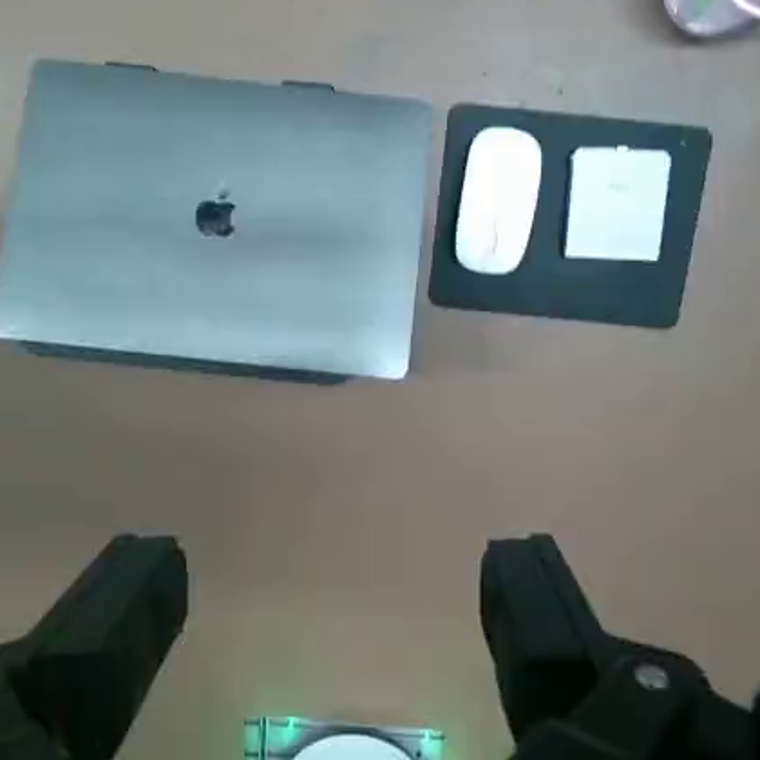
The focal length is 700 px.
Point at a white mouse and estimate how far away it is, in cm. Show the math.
Location: (500, 201)
Edge pixels: (486, 272), (510, 127)
Size in pixels = √((510 - 486)² + (272 - 127)²) = 147 px
Actual size ≈ 11.2 cm
Distance from the camera = focal length × actual size / size in pixels = 700 × 11.2 / 147 = 53.3 cm
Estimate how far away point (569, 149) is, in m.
0.552
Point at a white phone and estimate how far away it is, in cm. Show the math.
Location: (617, 201)
Edge pixels: (614, 259), (621, 145)
Size in pixels = √((621 - 614)² + (259 - 145)²) = 114 px
Actual size ≈ 8.9 cm
Distance from the camera = focal length × actual size / size in pixels = 700 × 8.9 / 114 = 54.6 cm
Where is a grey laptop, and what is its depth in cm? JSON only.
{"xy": [212, 218], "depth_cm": 51.4}
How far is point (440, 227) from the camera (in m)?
0.570
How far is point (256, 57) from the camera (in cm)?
54.4
